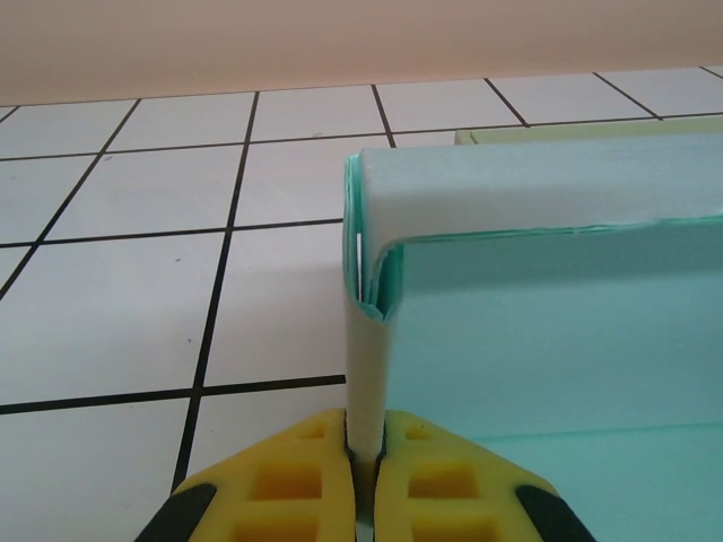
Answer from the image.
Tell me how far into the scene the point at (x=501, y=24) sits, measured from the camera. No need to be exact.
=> approx. 397mm
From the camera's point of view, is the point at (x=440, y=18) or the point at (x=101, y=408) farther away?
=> the point at (x=440, y=18)
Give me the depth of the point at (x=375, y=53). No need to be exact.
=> approx. 404mm
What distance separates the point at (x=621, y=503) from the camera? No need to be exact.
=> approx. 129mm
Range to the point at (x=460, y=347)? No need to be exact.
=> approx. 97mm
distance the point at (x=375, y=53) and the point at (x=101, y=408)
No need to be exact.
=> approx. 365mm
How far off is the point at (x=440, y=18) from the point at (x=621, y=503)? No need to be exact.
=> approx. 392mm
